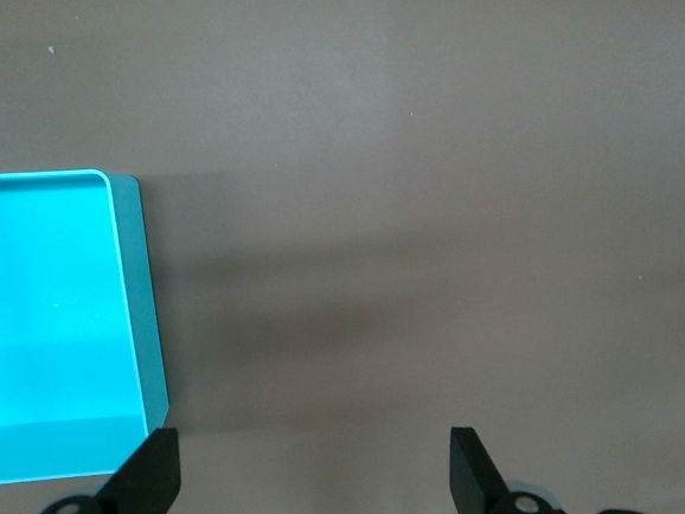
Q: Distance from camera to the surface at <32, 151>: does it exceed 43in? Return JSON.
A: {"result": false}
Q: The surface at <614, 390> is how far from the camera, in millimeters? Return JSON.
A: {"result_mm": 633}
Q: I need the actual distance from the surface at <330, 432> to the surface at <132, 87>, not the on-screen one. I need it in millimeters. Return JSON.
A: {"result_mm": 488}
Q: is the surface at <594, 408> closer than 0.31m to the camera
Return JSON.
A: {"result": false}
